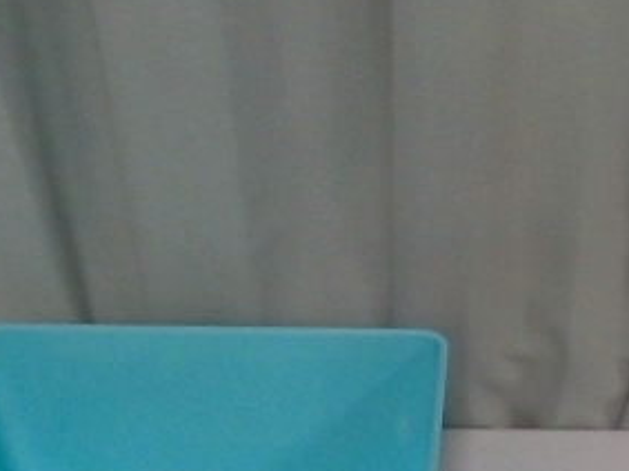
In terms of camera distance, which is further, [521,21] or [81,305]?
[81,305]

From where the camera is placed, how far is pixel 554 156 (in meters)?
0.412

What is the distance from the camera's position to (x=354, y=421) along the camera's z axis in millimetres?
451

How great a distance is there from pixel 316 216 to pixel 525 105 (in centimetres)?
11.8

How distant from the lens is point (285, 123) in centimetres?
43.1

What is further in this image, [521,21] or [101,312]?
[101,312]

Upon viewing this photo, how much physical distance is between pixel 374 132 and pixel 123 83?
0.115 metres

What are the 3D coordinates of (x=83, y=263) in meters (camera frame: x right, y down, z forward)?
(-0.118, 0.016, 0.491)

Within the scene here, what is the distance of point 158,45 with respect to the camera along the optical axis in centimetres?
41.8

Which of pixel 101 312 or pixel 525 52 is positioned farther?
pixel 101 312

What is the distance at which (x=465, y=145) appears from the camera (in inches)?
16.30

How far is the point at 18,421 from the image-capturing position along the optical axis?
0.484 metres

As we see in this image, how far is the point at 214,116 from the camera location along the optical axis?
1.414ft

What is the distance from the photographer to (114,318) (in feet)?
1.653

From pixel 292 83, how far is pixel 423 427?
180 millimetres

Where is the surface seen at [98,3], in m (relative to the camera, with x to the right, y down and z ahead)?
(-0.089, -0.098, 0.413)

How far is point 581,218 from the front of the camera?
42.8 centimetres

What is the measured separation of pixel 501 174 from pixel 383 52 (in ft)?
0.255

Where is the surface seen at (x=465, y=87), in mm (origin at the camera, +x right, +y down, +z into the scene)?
(68, -66, 400)

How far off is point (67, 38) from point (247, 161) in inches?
3.70
